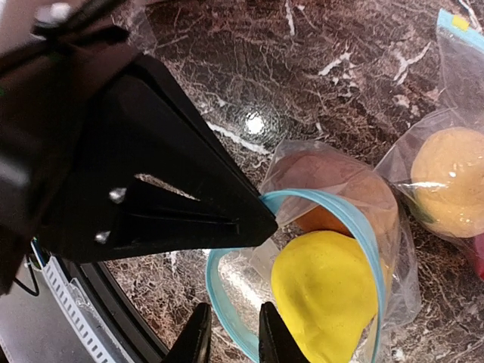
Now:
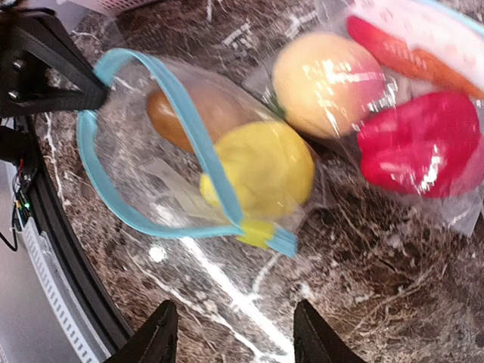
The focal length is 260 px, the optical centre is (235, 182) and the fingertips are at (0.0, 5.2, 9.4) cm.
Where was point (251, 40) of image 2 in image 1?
[354, 76]
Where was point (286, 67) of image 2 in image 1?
[433, 167]
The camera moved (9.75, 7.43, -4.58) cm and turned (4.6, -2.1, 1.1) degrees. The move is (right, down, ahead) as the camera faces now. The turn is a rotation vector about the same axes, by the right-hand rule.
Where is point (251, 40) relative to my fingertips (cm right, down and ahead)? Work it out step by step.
Same point in image 1: (354, 76)
Lens distortion: too large to triangulate
Estimated depth: about 25.3 cm
Right of the camera: about 1.8 cm
Down from the camera: about -15.4 cm
From the fingertips = (right, down, depth) - fingertips = (1.8, -15.4, 25.3) - (0.0, 5.2, 9.4) = (1.8, -20.6, 15.9) cm
Would closing now pinch that exact spot? no
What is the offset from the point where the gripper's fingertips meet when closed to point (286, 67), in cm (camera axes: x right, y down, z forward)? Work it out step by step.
Same point in image 1: (433, 167)
Lens distortion: too large to triangulate
Estimated depth: about 16.1 cm
Right of the camera: about 3.5 cm
Down from the camera: about -7.7 cm
From the fingertips = (right, down, depth) - fingertips = (3.5, -7.7, 16.1) - (0.0, 5.2, 9.4) = (3.5, -12.9, 6.7) cm
Would closing now pinch that exact spot? no
